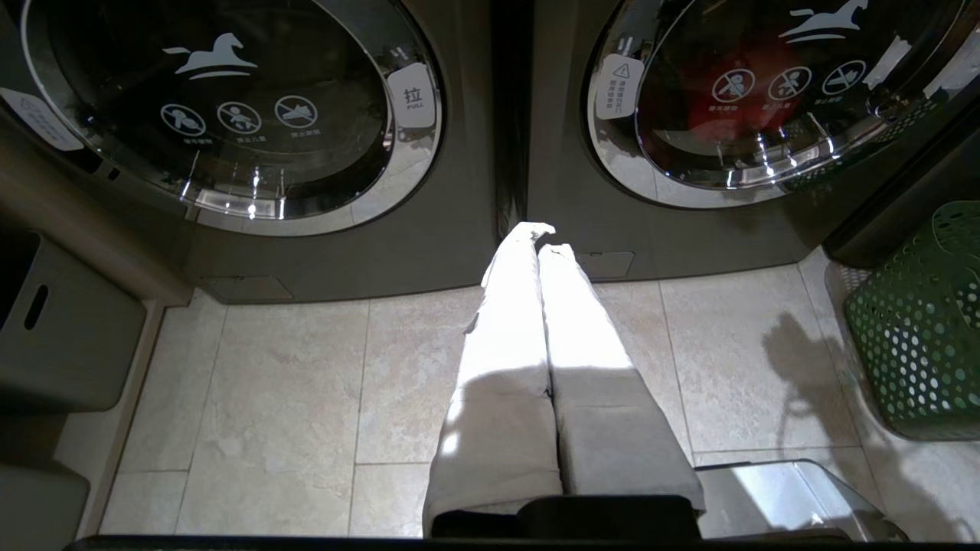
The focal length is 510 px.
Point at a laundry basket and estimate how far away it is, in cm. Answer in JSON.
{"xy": [913, 307], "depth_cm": 89.3}
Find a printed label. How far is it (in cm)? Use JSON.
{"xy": [621, 73], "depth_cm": 64.2}
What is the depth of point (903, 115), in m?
0.736
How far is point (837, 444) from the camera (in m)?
0.991
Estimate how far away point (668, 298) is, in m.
1.159
